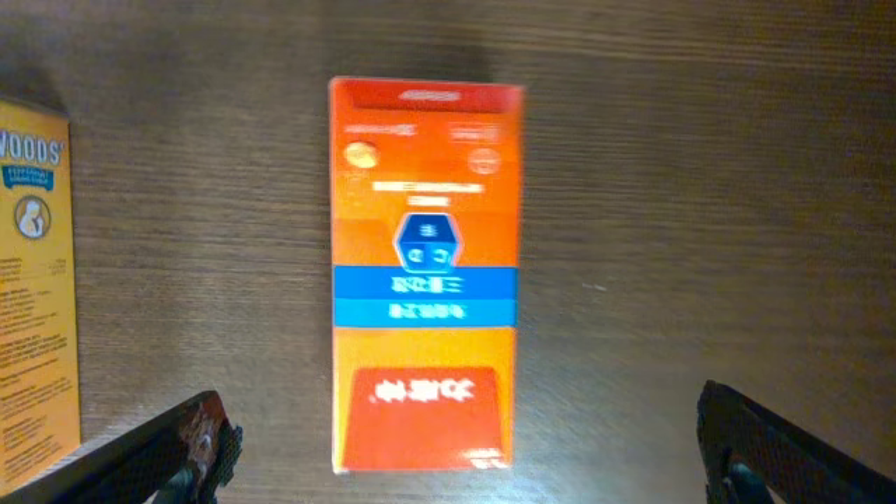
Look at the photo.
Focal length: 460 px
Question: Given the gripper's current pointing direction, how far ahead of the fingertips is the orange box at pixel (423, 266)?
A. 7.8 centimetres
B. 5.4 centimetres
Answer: A. 7.8 centimetres

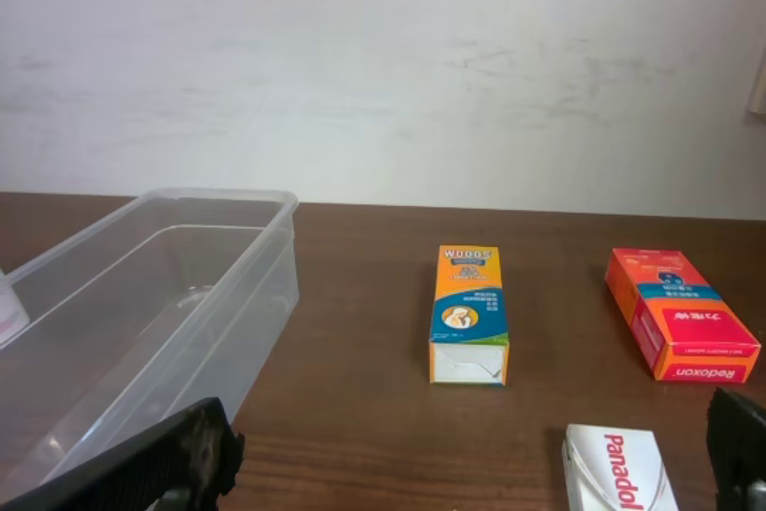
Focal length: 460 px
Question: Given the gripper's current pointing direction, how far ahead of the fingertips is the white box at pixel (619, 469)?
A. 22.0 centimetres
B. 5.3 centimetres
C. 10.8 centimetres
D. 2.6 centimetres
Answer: C. 10.8 centimetres

